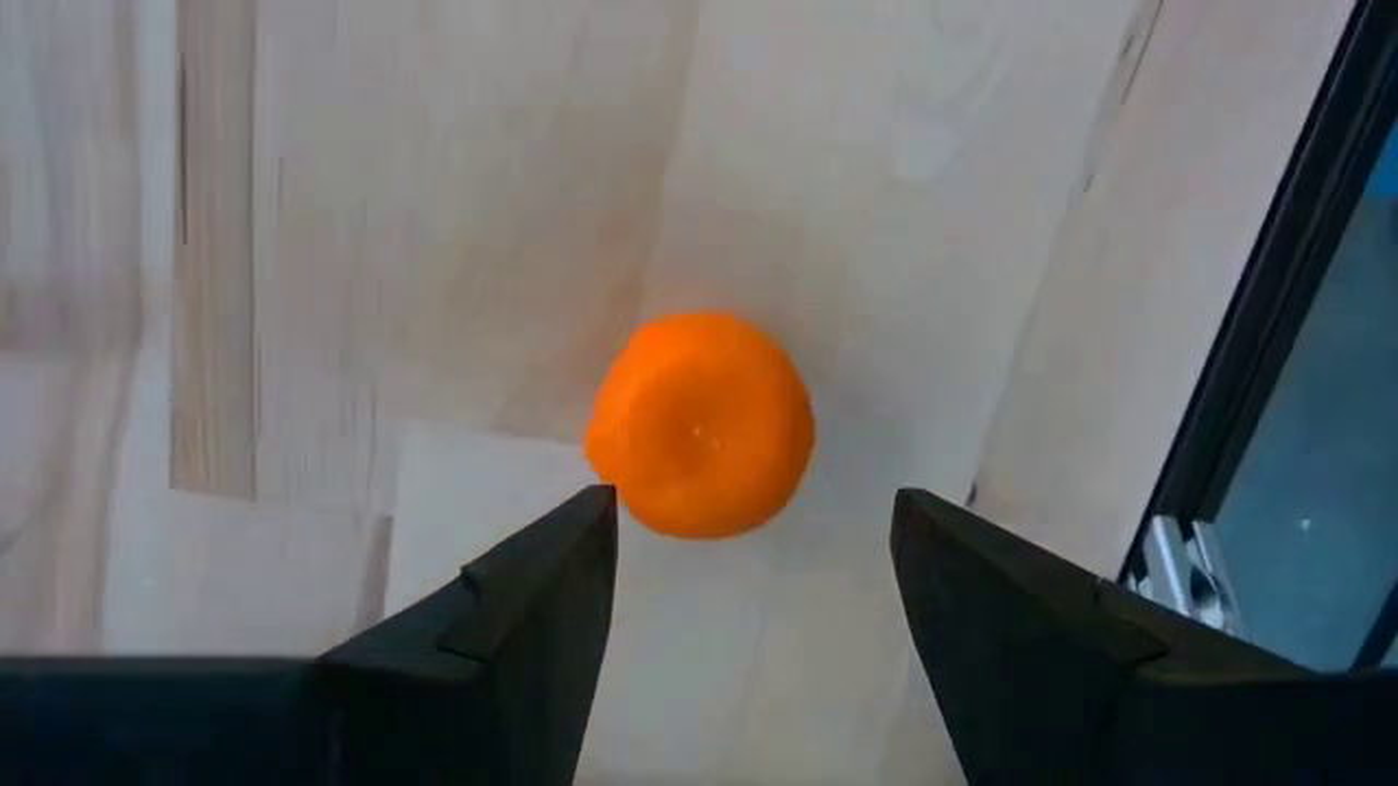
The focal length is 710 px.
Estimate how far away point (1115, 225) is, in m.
0.165
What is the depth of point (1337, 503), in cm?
20.1
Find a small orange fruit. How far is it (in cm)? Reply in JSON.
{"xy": [700, 426], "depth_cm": 13.3}
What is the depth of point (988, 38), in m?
0.146
